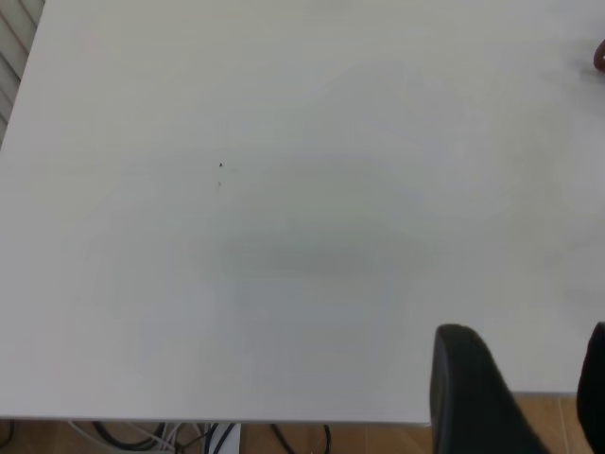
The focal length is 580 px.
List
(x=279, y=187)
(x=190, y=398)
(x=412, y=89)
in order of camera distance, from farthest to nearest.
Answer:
(x=412, y=89), (x=279, y=187), (x=190, y=398)

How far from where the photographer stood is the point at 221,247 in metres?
0.512

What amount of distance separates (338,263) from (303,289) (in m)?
0.039

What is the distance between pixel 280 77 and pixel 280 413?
33.8 centimetres

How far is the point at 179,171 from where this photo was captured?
0.551 metres

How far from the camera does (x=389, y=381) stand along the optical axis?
454 millimetres

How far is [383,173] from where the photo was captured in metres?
0.542

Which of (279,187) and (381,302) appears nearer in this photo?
(381,302)

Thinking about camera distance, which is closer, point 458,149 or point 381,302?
point 381,302

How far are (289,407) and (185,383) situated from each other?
0.085 meters

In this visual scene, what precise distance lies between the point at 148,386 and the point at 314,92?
32.3cm

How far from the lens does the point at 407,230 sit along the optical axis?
0.514 m

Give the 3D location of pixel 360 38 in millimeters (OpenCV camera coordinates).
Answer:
(55, -209, 620)

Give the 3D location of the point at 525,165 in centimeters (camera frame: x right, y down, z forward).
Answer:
(20.0, -6.3, 54.0)

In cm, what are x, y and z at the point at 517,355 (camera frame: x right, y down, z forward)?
(16.5, 9.6, 46.0)

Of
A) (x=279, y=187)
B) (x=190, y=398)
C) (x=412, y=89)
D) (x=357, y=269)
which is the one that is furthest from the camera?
(x=412, y=89)

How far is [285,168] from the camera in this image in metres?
0.548

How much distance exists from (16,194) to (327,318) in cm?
31.4

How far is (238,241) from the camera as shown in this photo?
514 millimetres

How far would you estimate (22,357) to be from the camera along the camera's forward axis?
1.557 ft

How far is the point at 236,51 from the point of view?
0.617 meters

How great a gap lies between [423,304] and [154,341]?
22.4 centimetres

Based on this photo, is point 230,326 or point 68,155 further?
point 68,155
